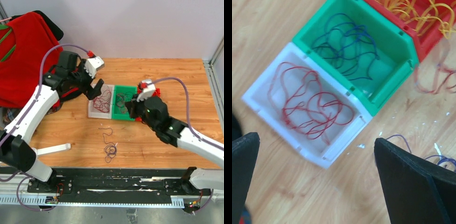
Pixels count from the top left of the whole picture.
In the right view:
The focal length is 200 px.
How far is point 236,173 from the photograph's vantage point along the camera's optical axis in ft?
0.337

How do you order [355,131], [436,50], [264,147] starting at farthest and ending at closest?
1. [436,50]
2. [264,147]
3. [355,131]

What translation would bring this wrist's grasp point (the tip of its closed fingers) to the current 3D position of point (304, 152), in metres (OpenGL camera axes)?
(-0.038, -0.042, -0.153)

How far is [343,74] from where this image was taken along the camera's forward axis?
385mm

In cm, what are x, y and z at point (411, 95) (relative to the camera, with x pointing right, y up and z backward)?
(12.3, 3.1, -39.2)

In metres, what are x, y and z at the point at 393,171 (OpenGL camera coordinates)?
(0.026, -0.032, -0.114)

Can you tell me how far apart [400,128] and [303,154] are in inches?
7.44

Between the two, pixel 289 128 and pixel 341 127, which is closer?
pixel 289 128

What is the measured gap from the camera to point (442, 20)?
1.169ft

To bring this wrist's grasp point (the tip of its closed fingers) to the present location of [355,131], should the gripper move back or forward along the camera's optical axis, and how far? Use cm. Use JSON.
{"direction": "forward", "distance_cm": 20.0}

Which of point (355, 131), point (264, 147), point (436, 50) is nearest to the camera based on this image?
point (355, 131)

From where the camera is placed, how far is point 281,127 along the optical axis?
304mm

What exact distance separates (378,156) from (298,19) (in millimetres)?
353

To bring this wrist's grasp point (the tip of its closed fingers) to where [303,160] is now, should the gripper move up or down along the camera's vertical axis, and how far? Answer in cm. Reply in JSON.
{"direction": "down", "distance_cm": 7.2}

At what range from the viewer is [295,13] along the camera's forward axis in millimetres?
395

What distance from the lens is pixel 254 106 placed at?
0.302 meters

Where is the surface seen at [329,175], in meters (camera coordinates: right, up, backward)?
(-0.028, -0.119, -0.376)

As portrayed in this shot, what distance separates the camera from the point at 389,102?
1.279 ft

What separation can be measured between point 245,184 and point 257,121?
0.931 feet

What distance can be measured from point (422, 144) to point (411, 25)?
21.1 centimetres

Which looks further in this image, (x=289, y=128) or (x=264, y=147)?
(x=264, y=147)

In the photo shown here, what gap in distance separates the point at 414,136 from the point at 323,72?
0.207 meters

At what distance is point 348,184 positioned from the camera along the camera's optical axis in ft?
1.236

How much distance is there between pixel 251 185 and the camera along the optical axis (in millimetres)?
368

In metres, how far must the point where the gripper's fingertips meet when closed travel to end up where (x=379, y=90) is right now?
0.222

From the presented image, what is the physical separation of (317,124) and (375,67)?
0.153 m

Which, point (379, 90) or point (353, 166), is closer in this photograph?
point (379, 90)
